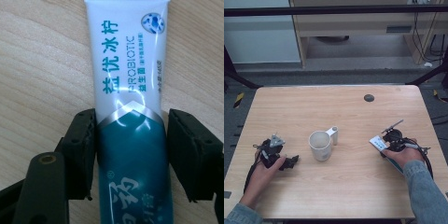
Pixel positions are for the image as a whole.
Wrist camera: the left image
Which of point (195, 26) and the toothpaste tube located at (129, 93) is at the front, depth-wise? toothpaste tube located at (129, 93)
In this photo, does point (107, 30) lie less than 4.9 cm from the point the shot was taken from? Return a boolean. false
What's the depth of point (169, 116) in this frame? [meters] 0.089
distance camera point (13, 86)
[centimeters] 11.5
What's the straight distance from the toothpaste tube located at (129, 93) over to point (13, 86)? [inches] 2.8
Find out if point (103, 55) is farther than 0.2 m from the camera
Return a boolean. false
